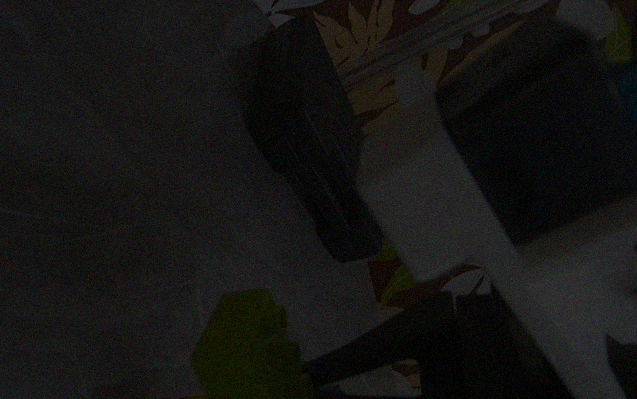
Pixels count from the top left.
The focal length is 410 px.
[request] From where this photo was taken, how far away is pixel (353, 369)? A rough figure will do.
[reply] 151 millimetres.
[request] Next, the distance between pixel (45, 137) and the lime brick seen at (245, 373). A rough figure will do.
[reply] 157 millimetres.
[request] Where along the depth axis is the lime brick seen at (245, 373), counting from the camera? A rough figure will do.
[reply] 115 millimetres.
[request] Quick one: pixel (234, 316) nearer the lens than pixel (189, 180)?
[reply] Yes.
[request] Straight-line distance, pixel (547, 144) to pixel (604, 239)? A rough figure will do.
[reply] 20 millimetres.
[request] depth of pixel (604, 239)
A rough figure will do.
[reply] 78 millimetres.
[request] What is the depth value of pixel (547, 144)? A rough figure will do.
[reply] 76 millimetres.
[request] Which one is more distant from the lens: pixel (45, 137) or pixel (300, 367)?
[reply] Pixel (45, 137).
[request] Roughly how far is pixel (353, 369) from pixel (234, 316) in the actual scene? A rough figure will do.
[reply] 52 millimetres.
